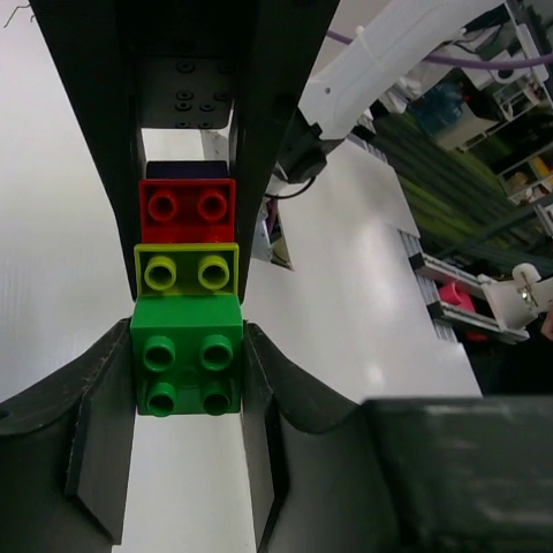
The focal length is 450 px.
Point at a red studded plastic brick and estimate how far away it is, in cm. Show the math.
Location: (181, 210)
Endpoints: (141, 210), (234, 210)
Size in the image = 234 - 141 = 93 px
Physical size: about 3.2 cm
Depth = focal length * physical size / size in the image = 450 * 3.2 / 93 = 15.5 cm
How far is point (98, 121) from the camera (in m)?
0.14
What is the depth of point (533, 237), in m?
3.03
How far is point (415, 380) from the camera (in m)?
0.71
